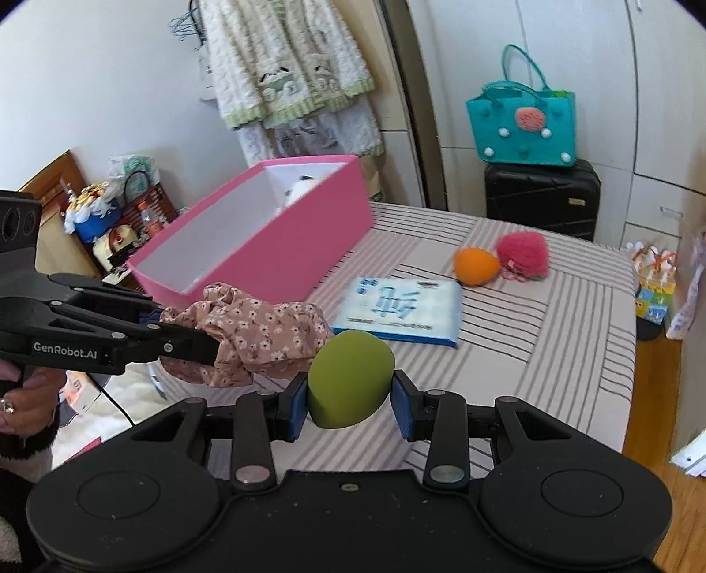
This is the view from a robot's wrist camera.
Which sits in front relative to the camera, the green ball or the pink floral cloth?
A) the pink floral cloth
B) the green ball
B
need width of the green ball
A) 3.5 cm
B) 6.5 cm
A
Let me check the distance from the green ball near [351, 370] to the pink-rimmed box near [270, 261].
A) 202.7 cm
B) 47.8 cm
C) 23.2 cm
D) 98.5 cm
C
